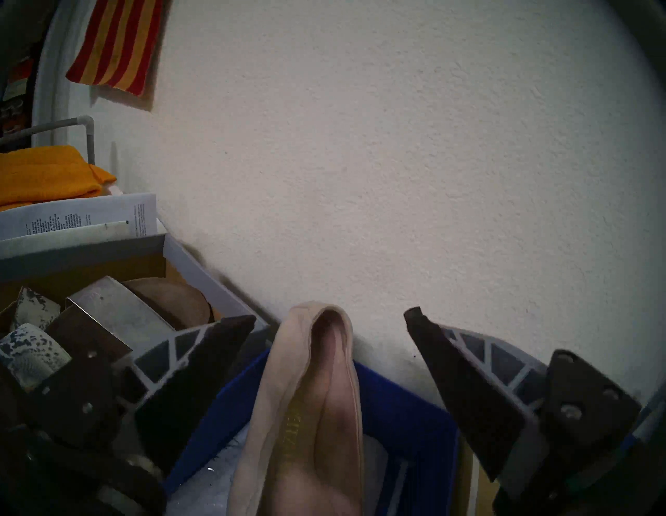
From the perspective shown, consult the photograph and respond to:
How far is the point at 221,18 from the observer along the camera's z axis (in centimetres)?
23.3

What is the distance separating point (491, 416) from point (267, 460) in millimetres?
132

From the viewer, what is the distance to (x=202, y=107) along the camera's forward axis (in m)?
0.28

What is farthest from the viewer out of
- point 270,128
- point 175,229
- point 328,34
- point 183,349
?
point 175,229

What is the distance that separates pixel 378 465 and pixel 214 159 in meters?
0.38

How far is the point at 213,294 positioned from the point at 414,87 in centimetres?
24.2

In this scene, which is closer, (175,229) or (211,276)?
(211,276)

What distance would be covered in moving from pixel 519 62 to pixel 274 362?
27.2 centimetres

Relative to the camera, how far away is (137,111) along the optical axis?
1.141 feet

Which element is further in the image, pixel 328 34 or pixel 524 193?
pixel 328 34

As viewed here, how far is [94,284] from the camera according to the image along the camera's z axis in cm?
16.4

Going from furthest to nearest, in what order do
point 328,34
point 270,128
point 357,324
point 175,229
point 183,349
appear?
point 175,229 > point 357,324 > point 270,128 > point 328,34 > point 183,349

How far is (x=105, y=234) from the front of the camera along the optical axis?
0.719ft

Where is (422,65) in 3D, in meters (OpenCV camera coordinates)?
(0.070, -0.141, 0.172)

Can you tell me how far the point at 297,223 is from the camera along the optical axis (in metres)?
0.27

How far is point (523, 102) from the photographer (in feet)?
0.49

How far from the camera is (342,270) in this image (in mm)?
262

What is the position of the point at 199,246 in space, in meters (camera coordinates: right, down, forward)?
(-0.193, -0.009, 0.366)

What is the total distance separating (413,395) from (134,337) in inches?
8.62

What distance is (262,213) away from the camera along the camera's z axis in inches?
11.33

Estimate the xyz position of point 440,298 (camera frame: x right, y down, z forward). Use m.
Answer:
(0.100, 0.042, 0.223)

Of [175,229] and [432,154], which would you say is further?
[175,229]

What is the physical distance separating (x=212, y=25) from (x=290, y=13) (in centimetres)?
11.3
